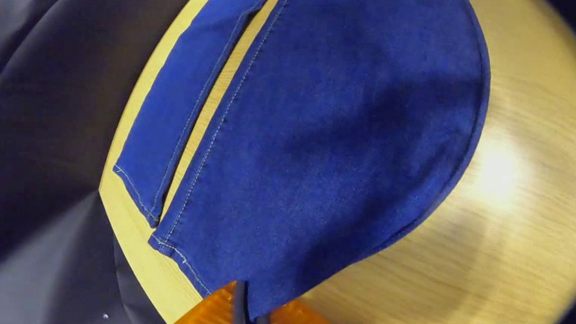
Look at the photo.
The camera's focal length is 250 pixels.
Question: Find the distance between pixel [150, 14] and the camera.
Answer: Estimated at 34.6 centimeters.

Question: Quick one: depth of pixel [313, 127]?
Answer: Approximately 14.6 centimeters.

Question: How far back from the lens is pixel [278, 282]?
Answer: Somewhere near 12.9 centimeters.

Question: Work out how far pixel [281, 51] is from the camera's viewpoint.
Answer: I'd say 17.6 centimeters.

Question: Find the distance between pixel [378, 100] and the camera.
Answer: About 12.6 centimeters.

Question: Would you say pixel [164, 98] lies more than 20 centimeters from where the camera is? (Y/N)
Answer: Y

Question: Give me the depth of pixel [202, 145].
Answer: Approximately 20.4 centimeters.

